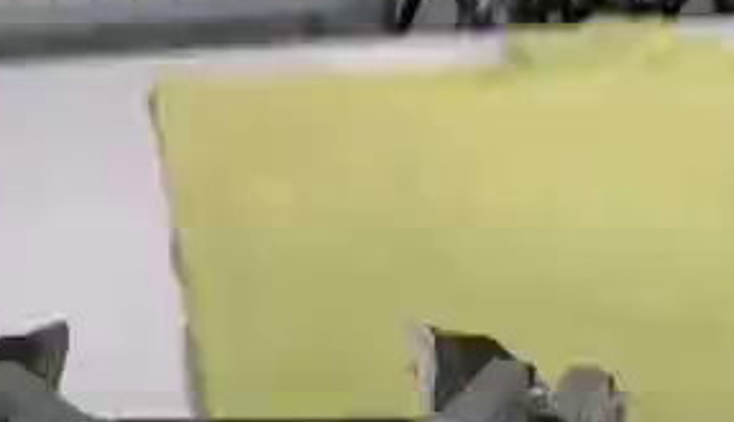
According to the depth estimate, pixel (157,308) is 0.367 m from the camera.
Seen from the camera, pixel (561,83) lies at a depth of 0.640 m.
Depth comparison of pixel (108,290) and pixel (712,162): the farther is pixel (712,162).
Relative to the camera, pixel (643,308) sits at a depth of 0.391 m.
